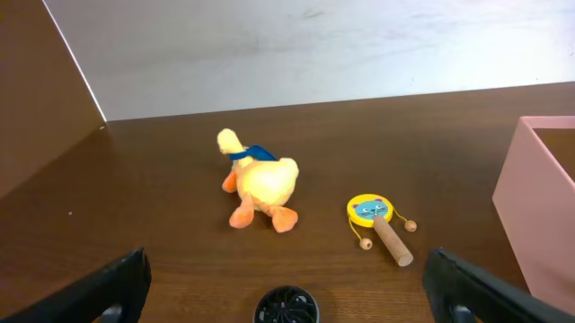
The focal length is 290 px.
**Question:** Sideways adjustment for the small wooden rattle drum at <370, 209>, in cm?
**Answer:** 9 right

**Question:** Please estimate the fingertips' distance from the yellow plush duck at <262, 178>. Report lengths in cm. Digits only.
**Answer:** 24

